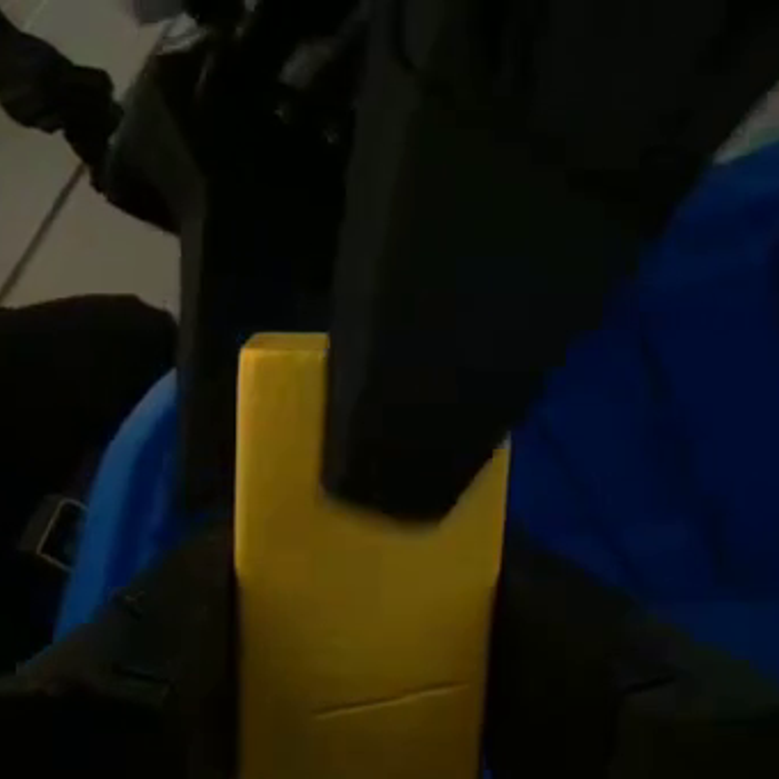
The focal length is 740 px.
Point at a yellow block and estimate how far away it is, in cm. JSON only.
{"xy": [367, 587], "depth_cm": 8.4}
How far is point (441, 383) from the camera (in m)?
0.072
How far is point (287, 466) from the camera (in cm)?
8.2
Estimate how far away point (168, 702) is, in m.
0.060
